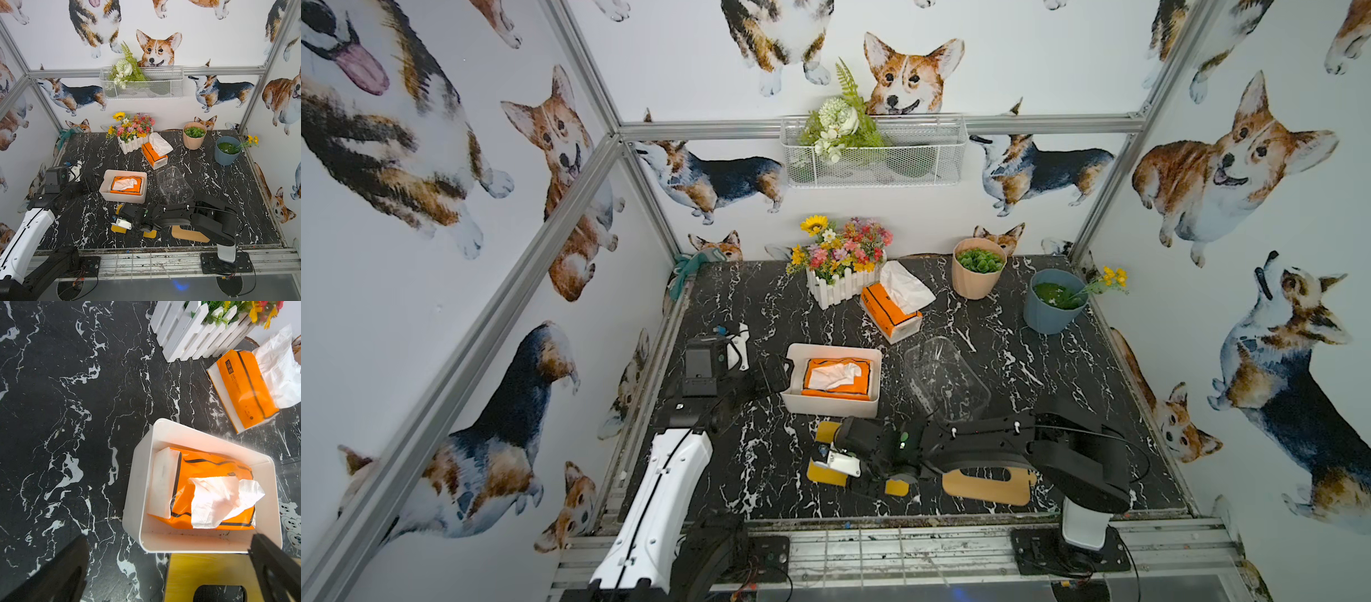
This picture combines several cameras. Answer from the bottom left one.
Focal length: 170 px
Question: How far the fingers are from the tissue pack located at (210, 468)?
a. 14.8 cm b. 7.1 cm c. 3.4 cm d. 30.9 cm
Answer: a. 14.8 cm

